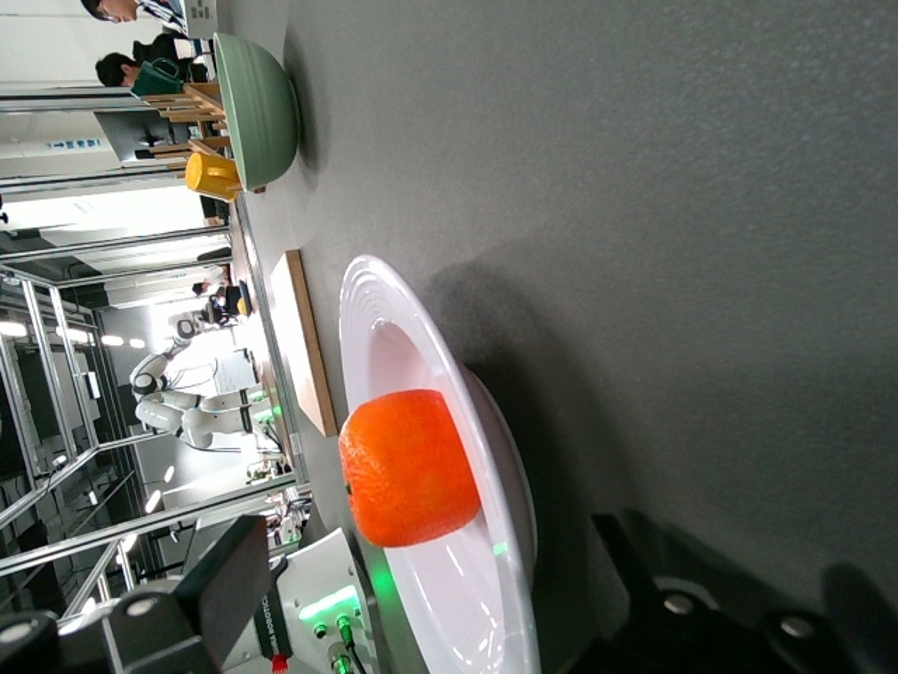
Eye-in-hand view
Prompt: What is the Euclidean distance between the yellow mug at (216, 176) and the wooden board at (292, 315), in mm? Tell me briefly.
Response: That's roughly 335mm.

